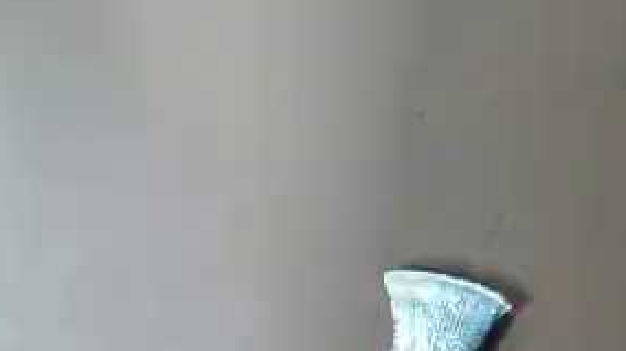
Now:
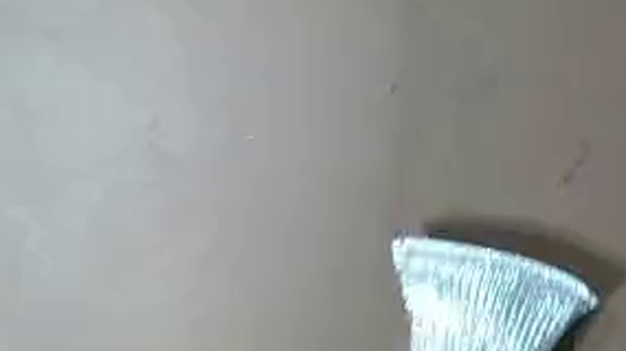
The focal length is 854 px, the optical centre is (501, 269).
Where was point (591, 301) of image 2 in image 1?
[509, 308]
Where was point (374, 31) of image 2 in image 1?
[379, 148]
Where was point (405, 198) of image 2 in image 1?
[387, 250]
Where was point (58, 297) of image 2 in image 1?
[154, 321]
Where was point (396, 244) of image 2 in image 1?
[386, 274]
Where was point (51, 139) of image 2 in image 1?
[169, 214]
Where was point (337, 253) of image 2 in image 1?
[347, 285]
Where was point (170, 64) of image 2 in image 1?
[253, 167]
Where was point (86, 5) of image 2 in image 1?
[206, 132]
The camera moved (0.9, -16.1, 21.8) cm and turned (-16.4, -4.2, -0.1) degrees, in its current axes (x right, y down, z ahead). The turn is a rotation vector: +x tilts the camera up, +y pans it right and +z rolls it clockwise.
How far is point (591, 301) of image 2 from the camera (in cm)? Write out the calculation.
Match in image 1: (509, 308)
Lens distortion: small
With the camera's turn undone = (509, 308) rotated by (16.4, 4.2, 0.1) degrees = (573, 59)
Shift in y = 59 − 301 = -242 px
Pixels from centre = 59 − 269 = -210 px
Depth = (focal length × move down − pixels from centre × move ahead) ÷ shift = (854 × (-16.1) − (-210) × 21.8) ÷ (-242) = (-13749.4 − (-4578)) ÷ (-242) = -9171.4 ÷ (-242) = 37.9 cm
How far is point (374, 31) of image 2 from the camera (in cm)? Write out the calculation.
Match in image 1: (379, 148)
Lens distortion: small
With the camera's turn undone = (379, 148) rotated by (16.4, 4.2, 0.1) degrees = (435, -118)
Shift in y = -118 − 31 = -149 px
Pixels from centre = -118 − 269 = -387 px
Depth = (focal length × move down − pixels from centre × move ahead) ÷ shift = (854 × (-16.1) − (-387) × 21.8) ÷ (-149) = (-13749.4 − (-8436.6)) ÷ (-149) = -5312.8 ÷ (-149) = 35.7 cm
